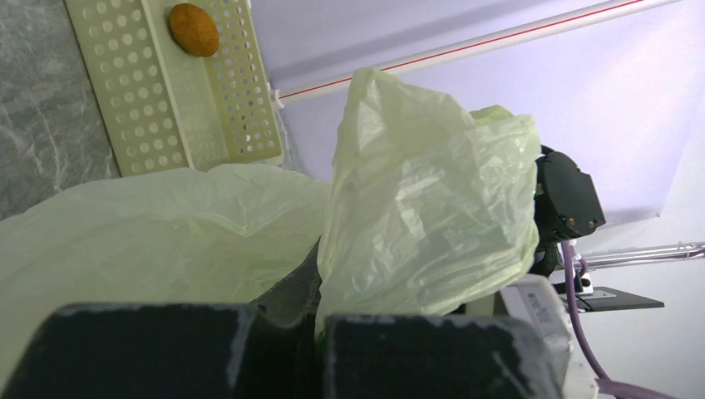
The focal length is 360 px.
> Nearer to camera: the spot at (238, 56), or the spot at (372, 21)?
spot at (238, 56)
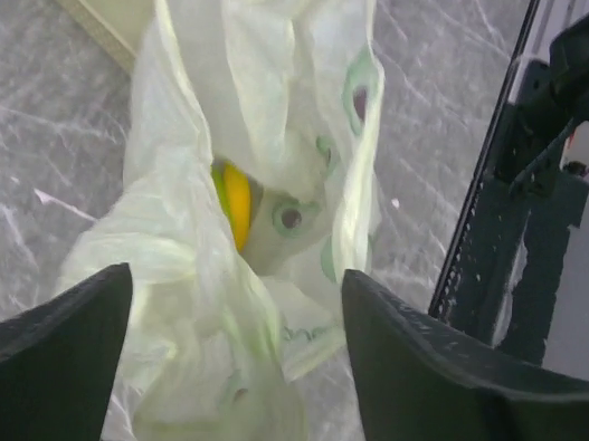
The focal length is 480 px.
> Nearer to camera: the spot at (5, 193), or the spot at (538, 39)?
spot at (5, 193)
